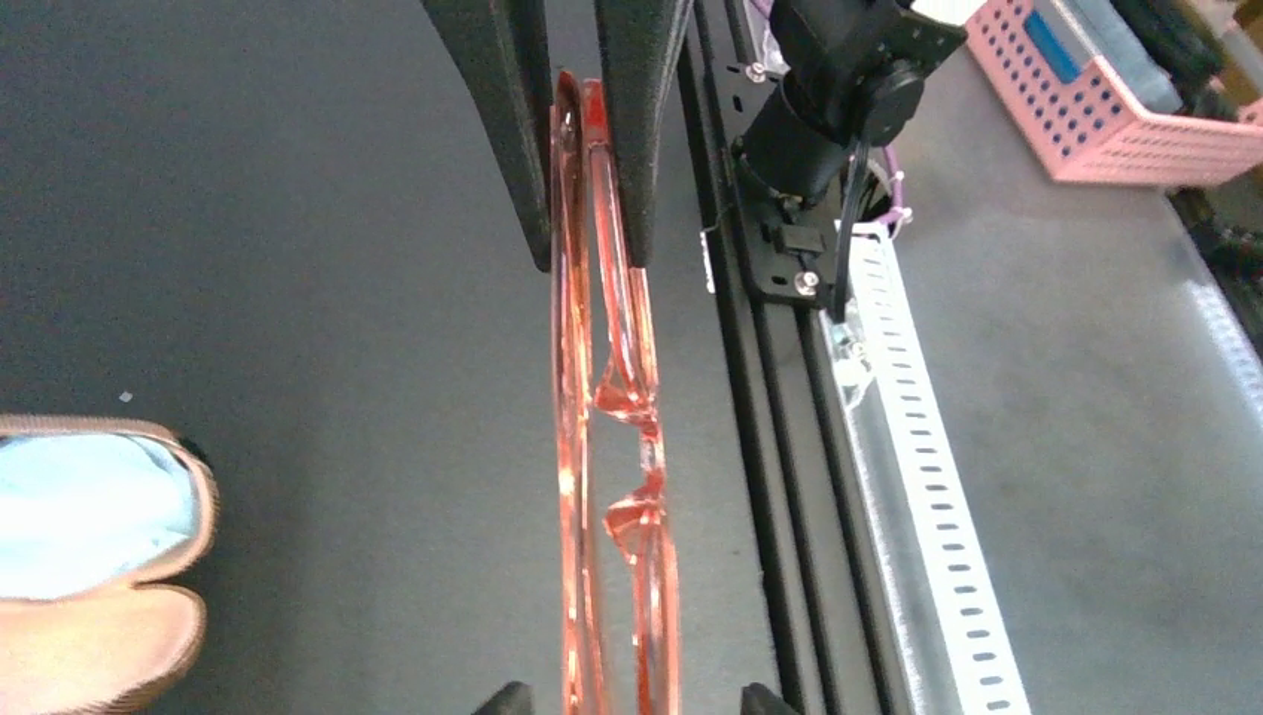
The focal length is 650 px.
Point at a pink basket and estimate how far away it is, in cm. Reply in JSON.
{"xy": [1102, 142], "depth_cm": 51.9}
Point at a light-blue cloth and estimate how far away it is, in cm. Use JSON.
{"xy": [99, 498], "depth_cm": 21.0}
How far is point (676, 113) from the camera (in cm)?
44.2
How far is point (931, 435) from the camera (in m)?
0.380
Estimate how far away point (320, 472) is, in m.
0.265
